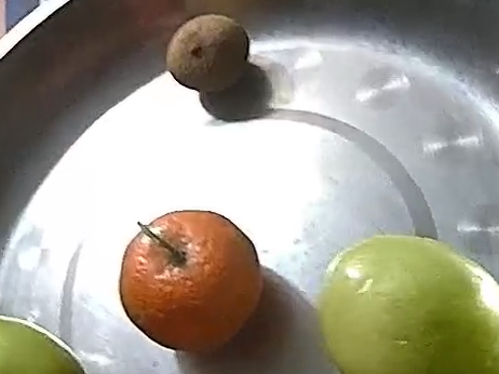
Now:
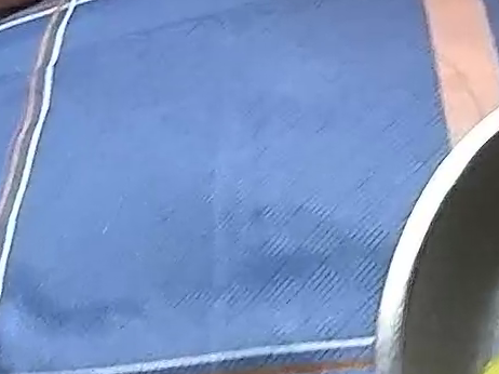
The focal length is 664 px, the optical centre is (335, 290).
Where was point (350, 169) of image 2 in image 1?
out of view
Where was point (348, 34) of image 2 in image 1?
out of view
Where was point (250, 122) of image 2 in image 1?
out of view
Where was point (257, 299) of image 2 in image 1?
out of view
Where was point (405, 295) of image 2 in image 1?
out of view
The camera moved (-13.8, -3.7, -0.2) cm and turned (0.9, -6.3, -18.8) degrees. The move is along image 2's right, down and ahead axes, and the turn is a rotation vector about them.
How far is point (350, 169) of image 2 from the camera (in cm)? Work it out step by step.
Match in image 1: out of view, so can't triangulate
Estimated depth ≈ 24.6 cm
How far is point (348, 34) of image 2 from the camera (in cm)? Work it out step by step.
Match in image 1: out of view, so can't triangulate
Estimated depth ≈ 27.9 cm
